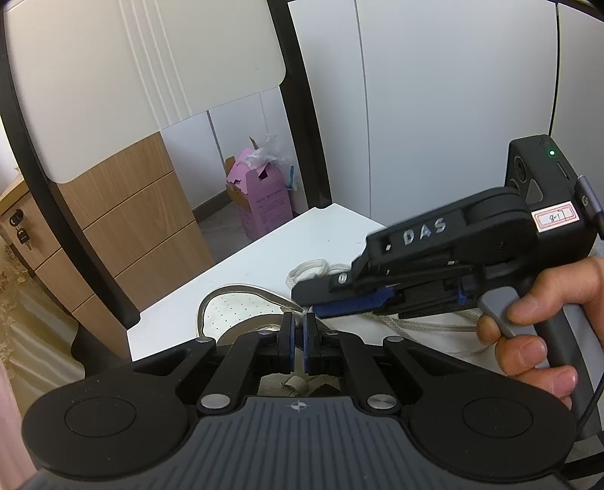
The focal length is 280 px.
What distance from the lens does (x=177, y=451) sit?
4.1 cm

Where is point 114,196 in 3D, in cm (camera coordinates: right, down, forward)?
(-39.0, -11.6, 50.1)

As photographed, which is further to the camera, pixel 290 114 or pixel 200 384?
pixel 290 114

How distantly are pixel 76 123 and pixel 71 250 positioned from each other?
0.132 m

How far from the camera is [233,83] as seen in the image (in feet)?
0.892

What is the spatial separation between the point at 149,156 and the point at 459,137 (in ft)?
2.008

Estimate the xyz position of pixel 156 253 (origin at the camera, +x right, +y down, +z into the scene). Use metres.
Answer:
(-0.349, 0.004, 0.631)

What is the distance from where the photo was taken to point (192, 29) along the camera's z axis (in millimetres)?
215

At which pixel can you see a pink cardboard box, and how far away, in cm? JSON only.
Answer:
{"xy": [259, 199], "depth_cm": 83.0}

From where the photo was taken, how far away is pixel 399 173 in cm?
56.3

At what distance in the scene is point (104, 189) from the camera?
475mm

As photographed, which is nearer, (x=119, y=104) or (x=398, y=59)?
(x=119, y=104)

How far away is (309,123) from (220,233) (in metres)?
0.838

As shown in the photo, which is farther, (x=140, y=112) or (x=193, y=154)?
(x=193, y=154)

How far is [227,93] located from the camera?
27.3 centimetres

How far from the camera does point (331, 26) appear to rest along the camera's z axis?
0.434m

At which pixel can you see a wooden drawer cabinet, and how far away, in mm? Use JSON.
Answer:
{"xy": [125, 223], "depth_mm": 541}

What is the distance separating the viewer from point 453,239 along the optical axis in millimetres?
110

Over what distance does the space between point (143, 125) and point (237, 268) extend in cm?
20.3
